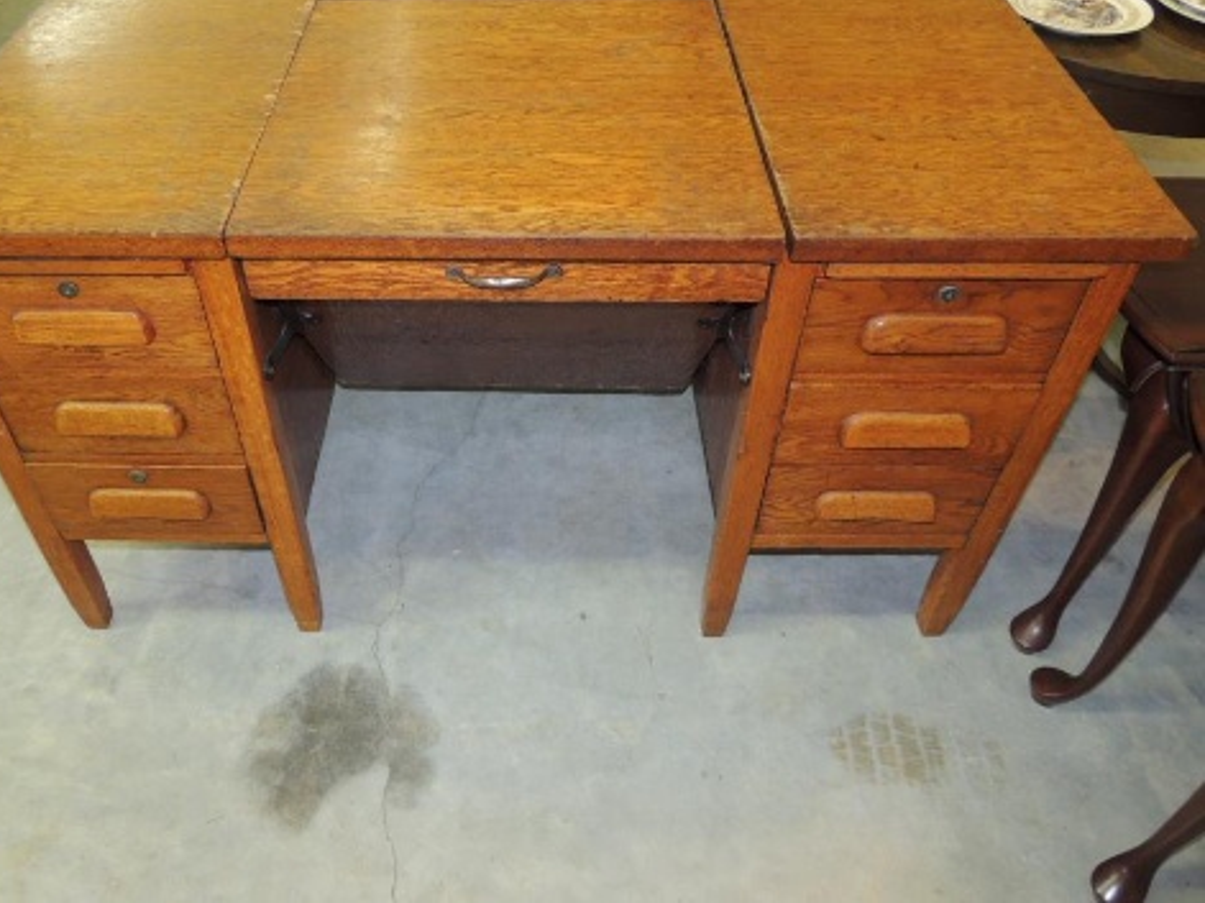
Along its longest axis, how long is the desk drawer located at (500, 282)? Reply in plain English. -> It measures roughly 0.59 metres.
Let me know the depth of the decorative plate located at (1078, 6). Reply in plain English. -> 1.94 metres from the camera.
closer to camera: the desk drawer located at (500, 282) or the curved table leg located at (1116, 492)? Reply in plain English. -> Going with the desk drawer.
